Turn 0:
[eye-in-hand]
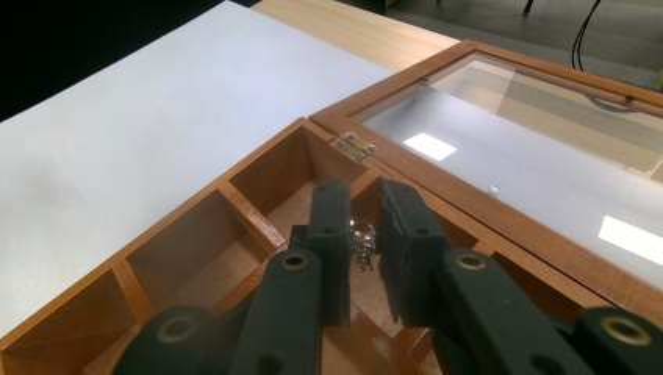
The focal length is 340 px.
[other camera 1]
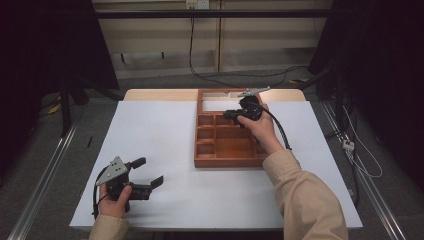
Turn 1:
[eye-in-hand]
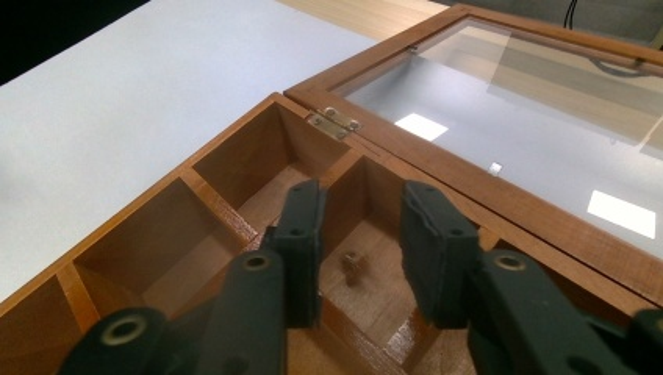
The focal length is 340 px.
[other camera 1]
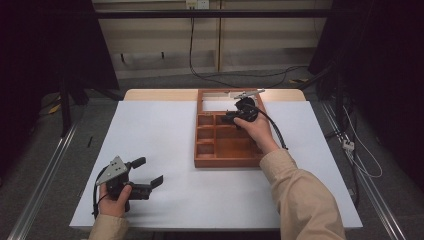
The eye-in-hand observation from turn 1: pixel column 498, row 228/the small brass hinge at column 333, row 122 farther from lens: small brass hinge at column 333, row 122
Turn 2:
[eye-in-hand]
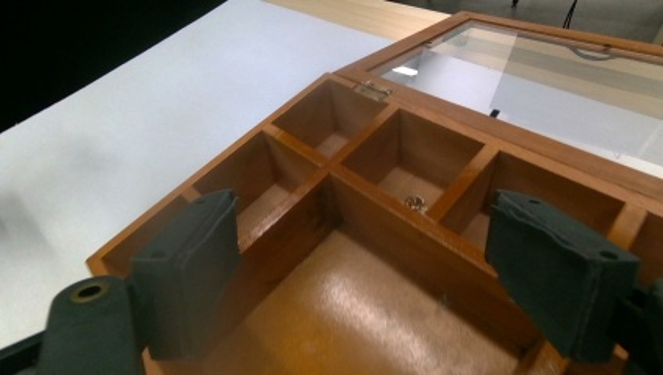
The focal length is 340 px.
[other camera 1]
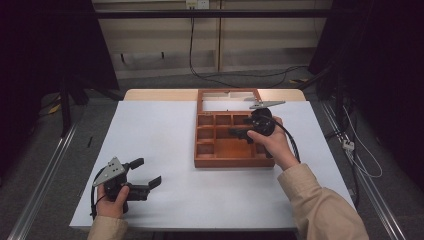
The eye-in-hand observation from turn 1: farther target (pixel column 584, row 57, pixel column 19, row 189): pixel column 19, row 189
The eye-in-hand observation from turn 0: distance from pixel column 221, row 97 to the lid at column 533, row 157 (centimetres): 26.8
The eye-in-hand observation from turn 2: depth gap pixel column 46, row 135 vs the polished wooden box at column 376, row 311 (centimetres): 18.8
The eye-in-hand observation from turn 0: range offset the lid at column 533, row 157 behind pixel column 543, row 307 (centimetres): 8.6
